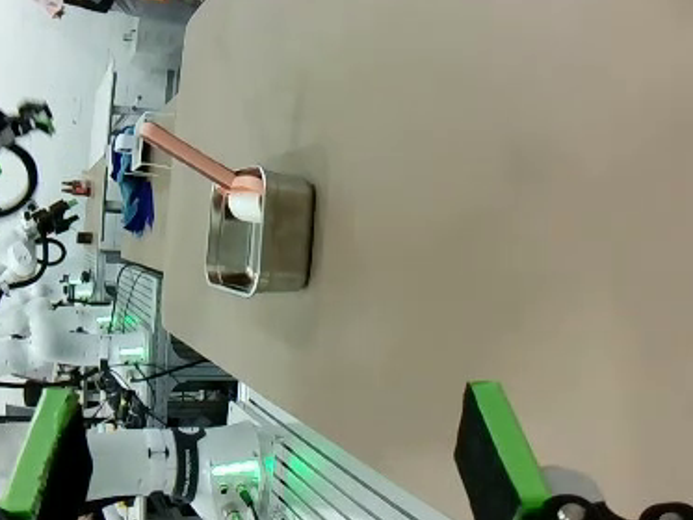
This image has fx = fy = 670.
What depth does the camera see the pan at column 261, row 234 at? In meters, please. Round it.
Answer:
0.61 meters or so.
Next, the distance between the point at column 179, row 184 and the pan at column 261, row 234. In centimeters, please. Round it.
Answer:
approx 60 centimeters
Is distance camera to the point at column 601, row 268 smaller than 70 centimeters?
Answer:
Yes
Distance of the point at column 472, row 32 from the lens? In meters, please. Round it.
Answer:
0.43 meters, roughly.
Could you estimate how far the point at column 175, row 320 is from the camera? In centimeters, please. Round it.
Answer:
Approximately 111 centimeters.
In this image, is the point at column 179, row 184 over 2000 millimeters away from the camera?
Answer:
No
